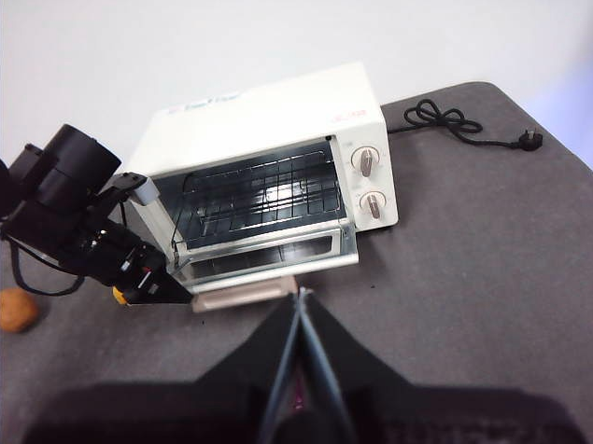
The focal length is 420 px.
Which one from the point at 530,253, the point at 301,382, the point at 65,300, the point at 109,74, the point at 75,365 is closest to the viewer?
the point at 301,382

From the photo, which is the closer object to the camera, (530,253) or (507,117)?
(530,253)

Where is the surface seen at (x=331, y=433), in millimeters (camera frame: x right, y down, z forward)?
(7, 42, 84)

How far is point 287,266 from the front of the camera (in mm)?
586

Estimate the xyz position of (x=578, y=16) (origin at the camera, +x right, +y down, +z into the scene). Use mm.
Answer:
(606, -443, 890)

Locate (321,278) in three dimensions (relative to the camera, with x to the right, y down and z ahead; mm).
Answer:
(37, 83, 613)

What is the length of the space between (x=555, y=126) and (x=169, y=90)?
36.96 inches

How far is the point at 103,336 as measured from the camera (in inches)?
24.75

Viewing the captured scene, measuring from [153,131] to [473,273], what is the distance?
50.6 cm

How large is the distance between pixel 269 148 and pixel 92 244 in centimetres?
23.1

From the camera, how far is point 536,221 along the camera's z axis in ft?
1.96

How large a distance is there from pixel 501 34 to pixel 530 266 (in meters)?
0.60

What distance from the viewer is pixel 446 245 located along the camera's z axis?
604mm

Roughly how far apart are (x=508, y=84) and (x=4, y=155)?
1.18 metres

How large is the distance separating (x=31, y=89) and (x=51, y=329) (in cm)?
53.3

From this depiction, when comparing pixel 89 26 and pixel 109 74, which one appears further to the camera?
pixel 109 74

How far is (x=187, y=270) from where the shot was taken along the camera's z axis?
67.7cm

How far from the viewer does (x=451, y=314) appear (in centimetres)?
51.9

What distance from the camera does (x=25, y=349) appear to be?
2.116ft

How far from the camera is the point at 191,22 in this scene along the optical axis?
841 mm

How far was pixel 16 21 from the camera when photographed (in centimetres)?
81.3

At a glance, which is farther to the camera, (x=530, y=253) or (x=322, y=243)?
(x=322, y=243)

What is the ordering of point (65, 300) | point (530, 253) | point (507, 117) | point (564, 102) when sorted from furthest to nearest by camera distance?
point (564, 102) > point (507, 117) > point (65, 300) > point (530, 253)
